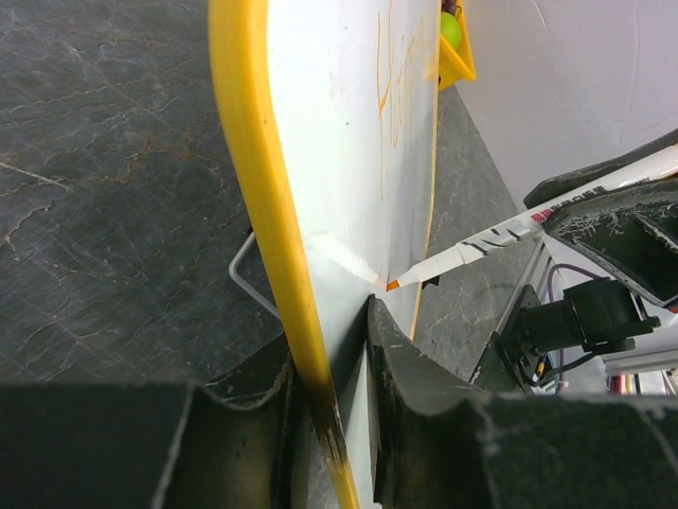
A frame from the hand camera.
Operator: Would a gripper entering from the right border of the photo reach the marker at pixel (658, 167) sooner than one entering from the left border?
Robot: yes
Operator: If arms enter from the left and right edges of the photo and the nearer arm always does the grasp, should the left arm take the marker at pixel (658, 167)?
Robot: no
